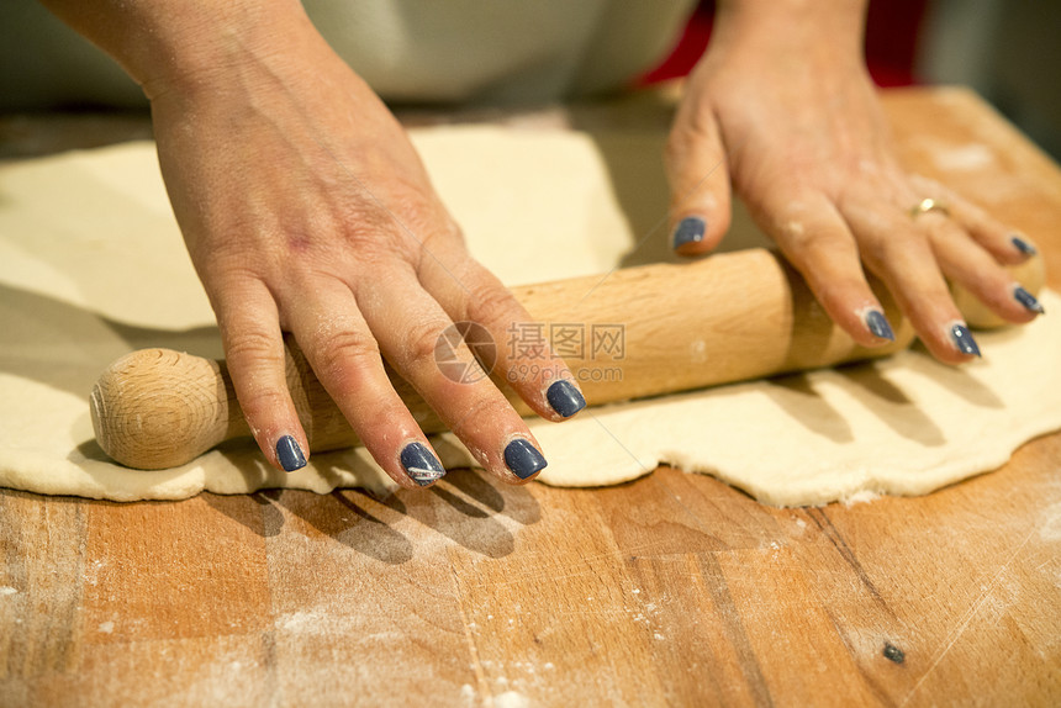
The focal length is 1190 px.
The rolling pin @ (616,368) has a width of 1.9 inches.
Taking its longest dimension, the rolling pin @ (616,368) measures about 14.2 inches.
